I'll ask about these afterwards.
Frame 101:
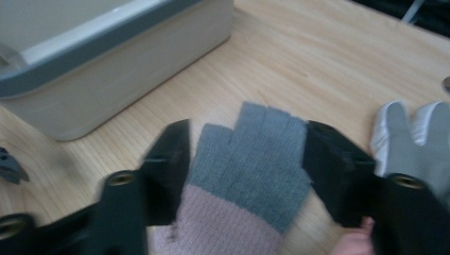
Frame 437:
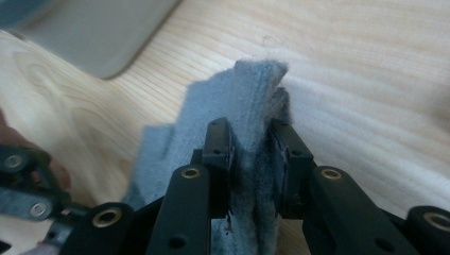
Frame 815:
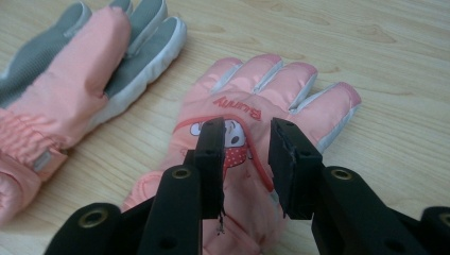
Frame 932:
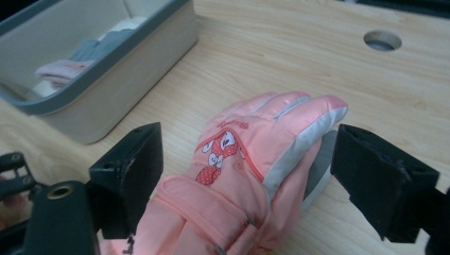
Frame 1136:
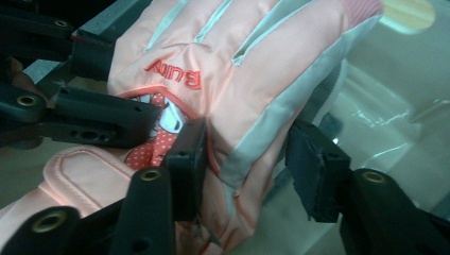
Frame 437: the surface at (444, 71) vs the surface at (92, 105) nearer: The surface at (444, 71)
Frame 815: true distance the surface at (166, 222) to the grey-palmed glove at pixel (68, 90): 13.9 cm
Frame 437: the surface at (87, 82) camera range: 22.0 cm
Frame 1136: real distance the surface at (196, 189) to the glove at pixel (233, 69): 5.2 cm
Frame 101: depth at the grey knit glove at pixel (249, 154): 19.9 cm
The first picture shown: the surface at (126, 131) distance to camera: 22.6 cm
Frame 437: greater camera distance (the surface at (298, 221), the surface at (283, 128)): The surface at (298, 221)
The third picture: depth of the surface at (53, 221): 15.1 cm
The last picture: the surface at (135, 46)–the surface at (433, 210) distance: 20.5 cm
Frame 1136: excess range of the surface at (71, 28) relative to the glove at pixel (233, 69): 2.2 cm
